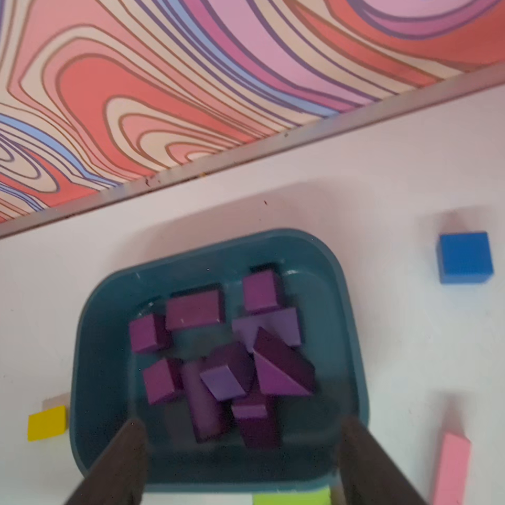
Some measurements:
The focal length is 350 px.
If someone looked at this image through the back of the sheet, on which side of the pale pink bar would they see the purple brick seen at (227, 370), left or right? -> right
If a hook dragged the pale pink bar horizontally until it lined up with the picture's centre, would it move right or left? -> left
If the picture were flipped upside down, would the pale pink bar be above the purple brick seen at (227, 370)? -> yes
